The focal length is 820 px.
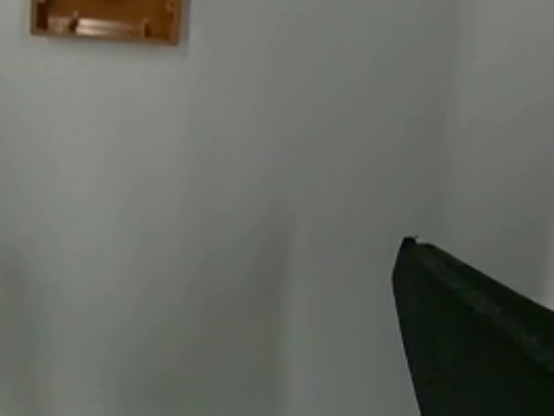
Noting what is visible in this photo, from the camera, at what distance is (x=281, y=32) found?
183mm

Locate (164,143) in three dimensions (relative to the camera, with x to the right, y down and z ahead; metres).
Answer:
(-0.027, -0.015, 0.191)

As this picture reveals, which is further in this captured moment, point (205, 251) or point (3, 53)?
point (205, 251)

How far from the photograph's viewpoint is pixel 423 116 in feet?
0.634

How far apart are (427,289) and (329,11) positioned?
75 millimetres

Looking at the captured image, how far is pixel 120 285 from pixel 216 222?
29mm

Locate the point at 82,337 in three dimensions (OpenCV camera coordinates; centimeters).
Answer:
(-5.0, 3.3, 20.8)

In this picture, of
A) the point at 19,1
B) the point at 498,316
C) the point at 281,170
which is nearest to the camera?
the point at 498,316

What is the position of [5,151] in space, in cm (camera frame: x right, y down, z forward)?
(-6.4, -1.3, 18.8)

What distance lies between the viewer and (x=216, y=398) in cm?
21.8

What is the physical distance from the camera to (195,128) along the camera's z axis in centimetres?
19.0

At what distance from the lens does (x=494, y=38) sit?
0.616 feet

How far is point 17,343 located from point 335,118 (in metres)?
0.099

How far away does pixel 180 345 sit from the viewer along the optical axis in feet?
0.693

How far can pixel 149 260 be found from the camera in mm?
202

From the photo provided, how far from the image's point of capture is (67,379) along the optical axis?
0.213 m

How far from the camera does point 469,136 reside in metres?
0.196

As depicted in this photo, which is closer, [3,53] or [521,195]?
[3,53]

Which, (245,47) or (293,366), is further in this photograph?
(293,366)

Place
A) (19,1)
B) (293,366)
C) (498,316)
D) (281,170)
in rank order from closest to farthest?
(498,316) < (19,1) < (281,170) < (293,366)

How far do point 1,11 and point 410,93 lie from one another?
95 millimetres

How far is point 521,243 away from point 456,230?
0.054 ft

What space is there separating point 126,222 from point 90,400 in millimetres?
52
